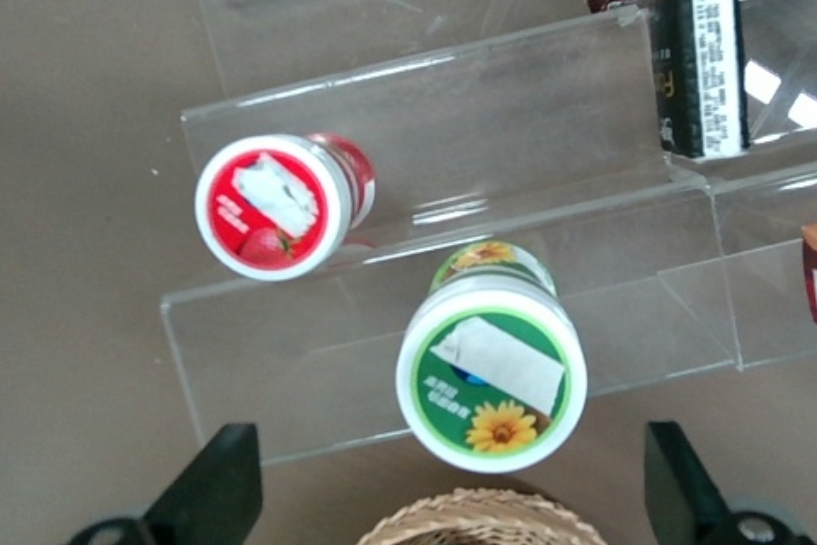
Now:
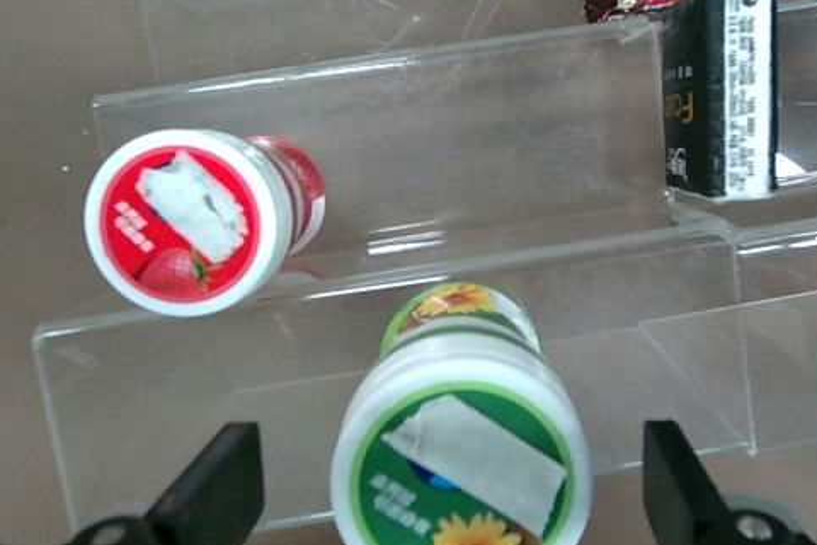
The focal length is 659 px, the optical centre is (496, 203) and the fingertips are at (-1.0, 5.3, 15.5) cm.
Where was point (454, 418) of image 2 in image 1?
[481, 333]
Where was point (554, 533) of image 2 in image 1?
[559, 414]
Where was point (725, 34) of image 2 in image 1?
[695, 21]
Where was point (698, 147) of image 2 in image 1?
[680, 117]
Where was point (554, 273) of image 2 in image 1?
[563, 229]
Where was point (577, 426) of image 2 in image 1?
[572, 336]
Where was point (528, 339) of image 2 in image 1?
[542, 281]
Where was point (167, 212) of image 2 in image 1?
[257, 200]
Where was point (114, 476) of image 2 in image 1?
[231, 411]
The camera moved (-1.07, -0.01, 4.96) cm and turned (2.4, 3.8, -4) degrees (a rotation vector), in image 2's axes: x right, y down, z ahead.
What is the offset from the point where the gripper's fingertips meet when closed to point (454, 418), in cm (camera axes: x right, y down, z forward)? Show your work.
Match in image 1: (481, 333)
Lens distortion: small
Without the rotation = (481, 333) rotated by (-2.4, -3.8, 4) degrees = (427, 360)
Disparity in y = 360 − 418 = -58 px
Pixels from centre = 360 − 203 = 157 px
Depth = (focal length × move down − pixels from centre × move ahead) / disparity = (659 × (-0.01) − 157 × 4.96) / (-58) = (-6.59 − 778.72) / (-58) = -785.31 / (-58) = 13.5 cm
Right of the camera = (x − centre x) × depth / focal length = (454 − 496) × 13.5 / 659 = -0.9 cm
Down from the camera = (y − centre y) × depth / focal length = (418 − 203) × 13.5 / 659 = 4.4 cm
Offset = (right, down, depth) − fingertips = (-0.9, 4.4, 13.5) − (-1.0, 5.3, 15.5) = (0.1, -0.9, -2.0) cm
Would closing now pinch that exact spot? maybe
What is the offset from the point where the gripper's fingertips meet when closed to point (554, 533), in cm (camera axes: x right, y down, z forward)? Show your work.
Match in image 1: (559, 414)
Lens distortion: small
Without the rotation = (559, 414) rotated by (-2.4, -3.8, 4) degrees = (500, 446)
Disparity in y = 446 − 533 = -87 px
Pixels from centre = 446 − 203 = 243 px
Depth = (focal length × move down − pixels from centre × move ahead) / disparity = (659 × (-0.01) − 243 × 4.96) / (-87) = (-6.59 − 1205.28) / (-87) = -1211.87 / (-87) = 13.9 cm
Right of the camera = (x − centre x) × depth / focal length = (554 − 496) × 13.9 / 659 = 1.2 cm
Down from the camera = (y − centre y) × depth / focal length = (533 − 203) × 13.9 / 659 = 7.0 cm
Offset = (right, down, depth) − fingertips = (1.2, 7.0, 13.9) − (-1.0, 5.3, 15.5) = (2.2, 1.7, -1.6) cm
Would closing now pinch that exact spot? maybe
